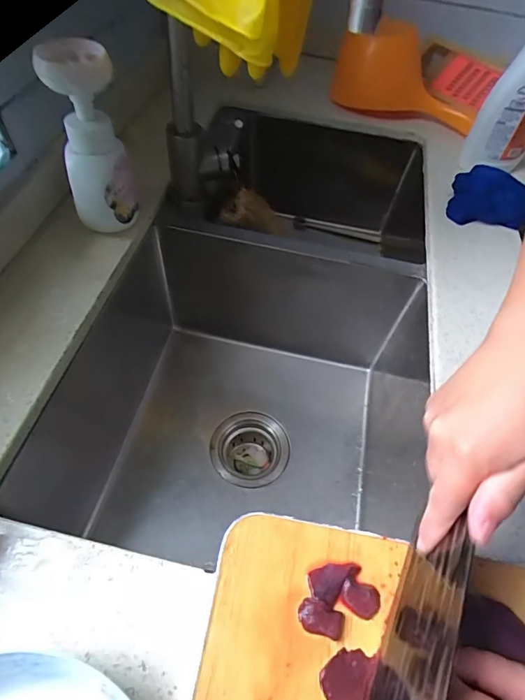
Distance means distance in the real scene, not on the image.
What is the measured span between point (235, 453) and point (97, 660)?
368 millimetres

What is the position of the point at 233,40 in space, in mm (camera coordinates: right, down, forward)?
(-23, -242, 328)

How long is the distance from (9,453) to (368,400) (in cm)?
47.0

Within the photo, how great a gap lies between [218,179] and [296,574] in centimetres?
47.7

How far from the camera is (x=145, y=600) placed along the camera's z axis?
0.946 feet

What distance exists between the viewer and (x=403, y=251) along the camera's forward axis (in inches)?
32.49

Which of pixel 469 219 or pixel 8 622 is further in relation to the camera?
pixel 469 219

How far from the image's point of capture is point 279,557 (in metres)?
0.299

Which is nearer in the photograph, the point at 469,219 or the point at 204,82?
the point at 469,219

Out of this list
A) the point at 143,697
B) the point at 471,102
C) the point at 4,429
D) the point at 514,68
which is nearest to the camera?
the point at 143,697

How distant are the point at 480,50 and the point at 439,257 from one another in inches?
22.44

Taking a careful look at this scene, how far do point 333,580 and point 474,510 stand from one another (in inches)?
4.44

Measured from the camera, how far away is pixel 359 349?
2.228ft

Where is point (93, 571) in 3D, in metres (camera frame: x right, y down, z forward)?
(-0.119, 0.156, 0.296)

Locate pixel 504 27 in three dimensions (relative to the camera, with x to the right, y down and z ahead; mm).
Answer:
(456, -608, 791)

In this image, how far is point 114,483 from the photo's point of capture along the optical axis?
20.56 inches

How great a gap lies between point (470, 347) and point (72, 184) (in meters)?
0.448

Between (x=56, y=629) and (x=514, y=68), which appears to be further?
(x=514, y=68)

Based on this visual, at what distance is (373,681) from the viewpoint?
259 millimetres

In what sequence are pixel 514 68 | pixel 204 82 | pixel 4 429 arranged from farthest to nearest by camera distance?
pixel 204 82
pixel 514 68
pixel 4 429

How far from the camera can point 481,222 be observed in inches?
22.25

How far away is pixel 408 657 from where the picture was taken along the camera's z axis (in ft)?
0.880

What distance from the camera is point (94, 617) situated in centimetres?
28.1
